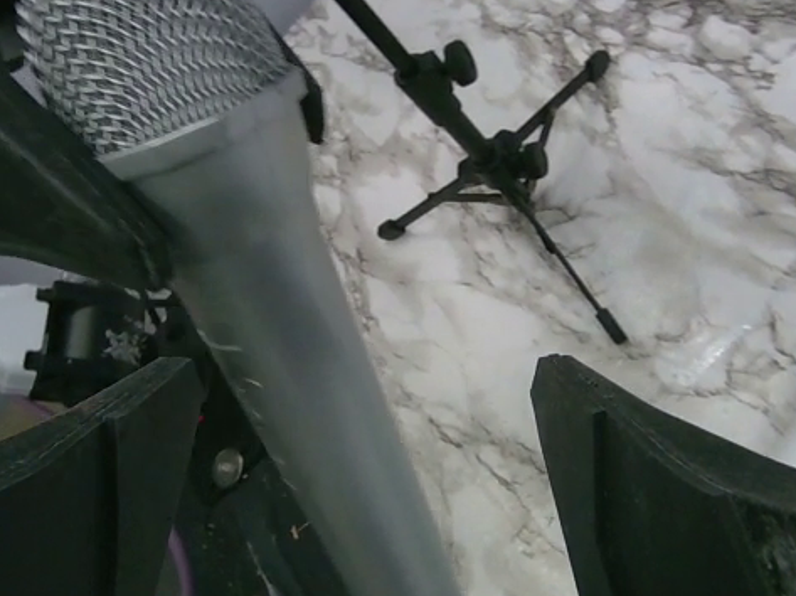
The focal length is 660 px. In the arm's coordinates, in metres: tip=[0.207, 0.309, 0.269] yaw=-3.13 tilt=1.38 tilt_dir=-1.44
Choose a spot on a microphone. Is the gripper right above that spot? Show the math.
Microphone: pixel (153, 53)
Where the gripper would land: (364, 372)
Offset right in the picture ≈ 0.005 m, ignoring height (the point only appears left of the landing spot because of the viewpoint)
Offset up in the picture ≈ 0.033 m
Picture right, in the arm's axes = (cos(yaw), sin(yaw)) = (cos(-3.13), sin(-3.13)) = (-1.000, -0.012)
Picture up, in the arm's axes = (-sin(yaw), cos(yaw)) = (0.012, -1.000)
Move = offset right × picture right + offset up × picture up = 0.005 × (-1.000, -0.012) + 0.033 × (0.012, -1.000) = (-0.005, -0.033) m
Target = tip + move = (0.207, 0.309) + (-0.005, -0.033) = (0.202, 0.276) m
Distance to move = √((-0.005)² + (-0.033)²) = 0.033 m
Lined up (within 0.02 m)? 0.033 ≥ 0.02, so no
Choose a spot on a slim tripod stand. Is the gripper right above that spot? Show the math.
Slim tripod stand: pixel (505, 162)
Where the gripper would land: (364, 372)
Offset right in the picture ≈ -0.026 m, ignoring height (the point only appears right of the landing spot because of the viewpoint)
Offset up in the picture ≈ 0.187 m
Picture right, in the arm's axes = (cos(yaw), sin(yaw)) = (cos(-3.13), sin(-3.13)) = (-1.000, -0.012)
Picture up, in the arm's axes = (-sin(yaw), cos(yaw)) = (0.012, -1.000)
Move = offset right × picture right + offset up × picture up = -0.026 × (-1.000, -0.012) + 0.187 × (0.012, -1.000) = (0.028, -0.187) m
Target = tip + move = (0.207, 0.309) + (0.028, -0.187) = (0.235, 0.122) m
Distance to move = √(0.028² + (-0.187)²) = 0.189 m
Lined up (within 0.02 m)? 0.189 ≥ 0.02, so no
